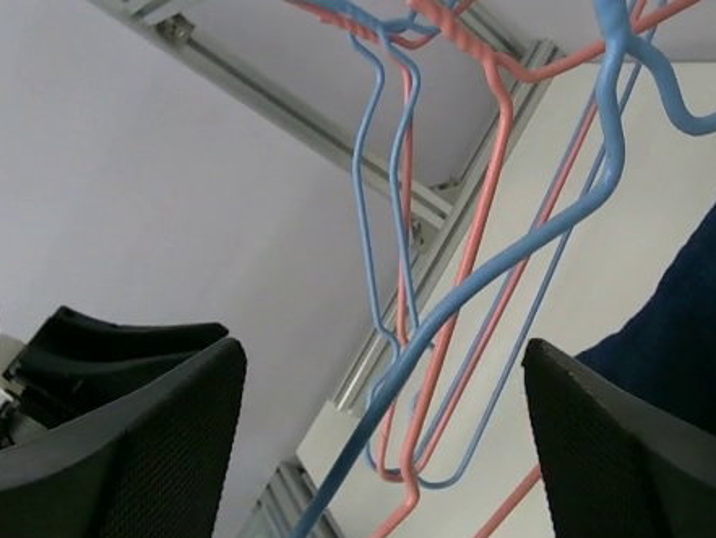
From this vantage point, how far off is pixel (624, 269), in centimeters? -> Approximately 64.0 centimeters.
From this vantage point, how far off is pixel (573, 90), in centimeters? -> Approximately 83.9 centimeters.
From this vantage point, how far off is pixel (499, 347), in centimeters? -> Approximately 73.6 centimeters.
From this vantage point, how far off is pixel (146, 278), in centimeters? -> Approximately 83.1 centimeters.
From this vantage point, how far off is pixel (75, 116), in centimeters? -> Approximately 74.2 centimeters.
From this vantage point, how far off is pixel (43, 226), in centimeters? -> Approximately 76.4 centimeters.
